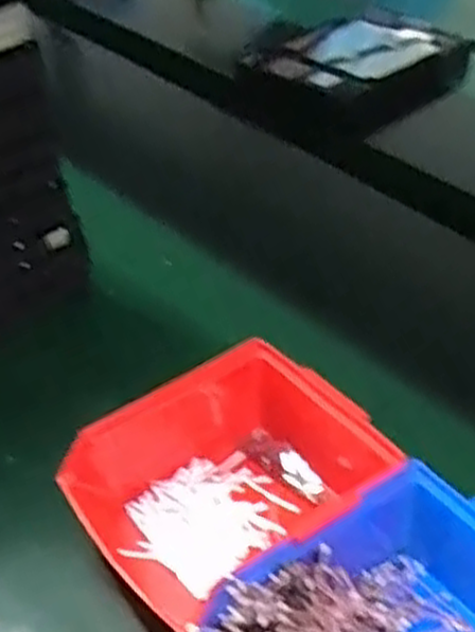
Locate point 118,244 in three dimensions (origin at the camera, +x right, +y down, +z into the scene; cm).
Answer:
(-8.2, -4.9, 60.0)

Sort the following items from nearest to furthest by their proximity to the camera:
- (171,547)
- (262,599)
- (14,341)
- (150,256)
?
(262,599) < (171,547) < (14,341) < (150,256)

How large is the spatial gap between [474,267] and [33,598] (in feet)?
1.546

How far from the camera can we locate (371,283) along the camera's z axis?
0.783 m

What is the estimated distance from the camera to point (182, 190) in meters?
0.967

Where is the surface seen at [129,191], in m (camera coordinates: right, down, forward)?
(-0.119, -0.138, 0.967)

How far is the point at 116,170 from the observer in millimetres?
954

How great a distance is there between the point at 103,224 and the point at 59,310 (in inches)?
2.63

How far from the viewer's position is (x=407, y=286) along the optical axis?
0.765 metres

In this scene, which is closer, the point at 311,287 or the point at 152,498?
the point at 152,498

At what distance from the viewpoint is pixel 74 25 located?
0.966 m

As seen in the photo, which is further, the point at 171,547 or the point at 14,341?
the point at 14,341

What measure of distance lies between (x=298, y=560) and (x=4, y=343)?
28.3 cm

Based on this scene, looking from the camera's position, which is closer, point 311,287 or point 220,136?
point 311,287

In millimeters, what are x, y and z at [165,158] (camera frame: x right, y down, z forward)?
(-77, -171, 951)

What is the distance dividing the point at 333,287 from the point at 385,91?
0.224 metres

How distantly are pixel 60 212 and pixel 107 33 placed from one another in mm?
430

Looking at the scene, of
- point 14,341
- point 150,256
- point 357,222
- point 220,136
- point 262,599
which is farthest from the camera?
point 220,136

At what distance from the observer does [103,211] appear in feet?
1.957

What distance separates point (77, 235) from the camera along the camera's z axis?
0.576m

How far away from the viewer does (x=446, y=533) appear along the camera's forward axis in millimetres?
418

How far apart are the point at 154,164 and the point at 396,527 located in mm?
619

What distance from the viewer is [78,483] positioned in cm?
43.0
